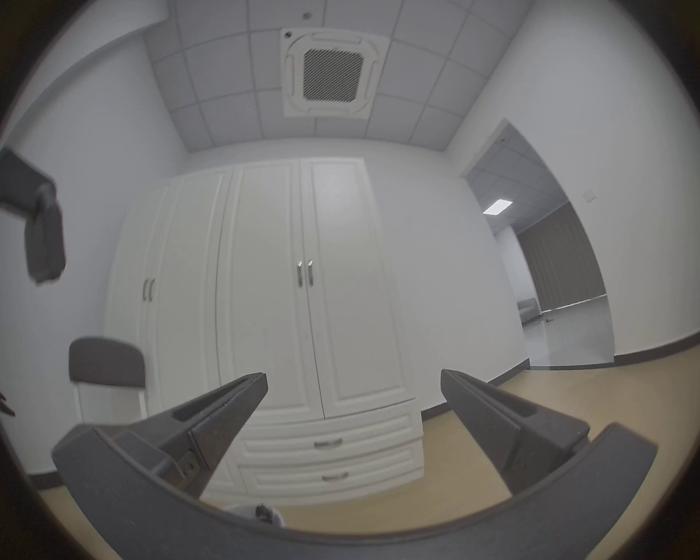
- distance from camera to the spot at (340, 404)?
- Close to 26.1 inches.
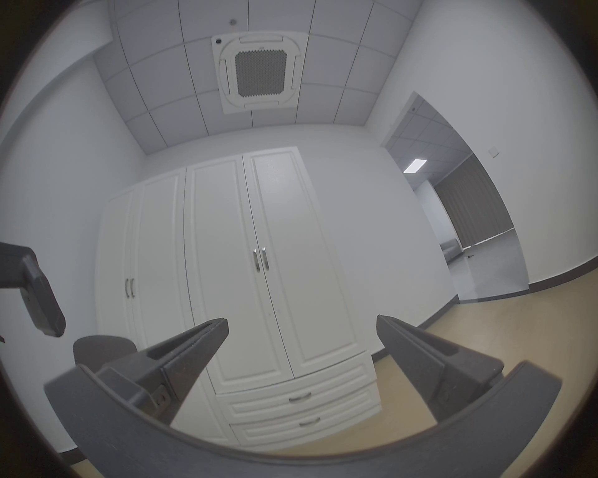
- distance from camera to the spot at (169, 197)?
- Close to 32.4 inches.
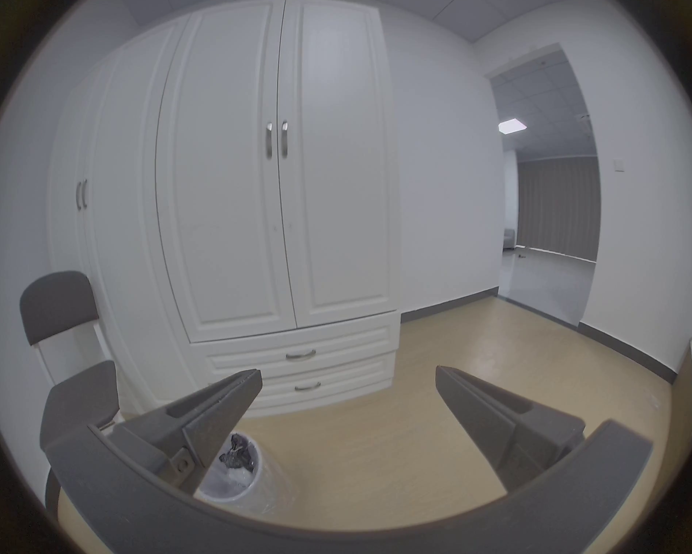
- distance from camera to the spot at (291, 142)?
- Close to 18.7 inches.
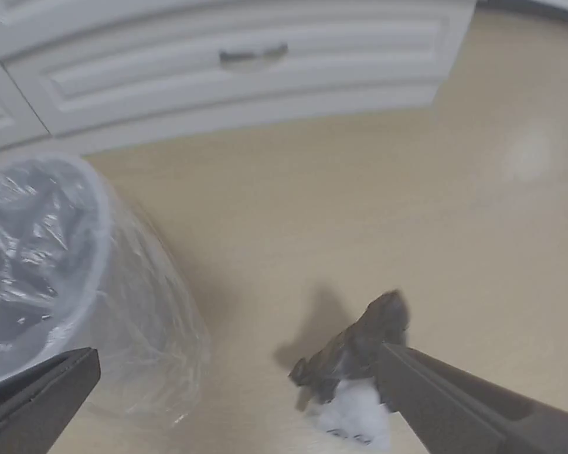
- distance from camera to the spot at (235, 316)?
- Close to 16.3 inches.
